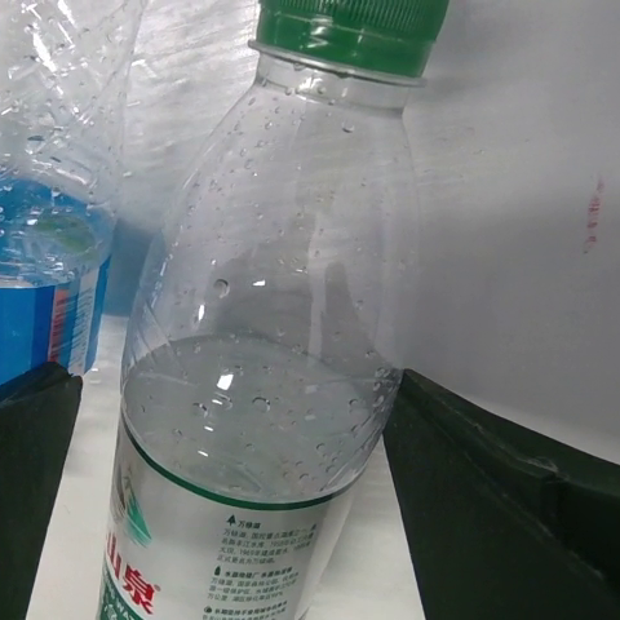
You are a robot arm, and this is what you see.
The separation between the fingertips and the bottle at (260, 367) measures 3 cm.
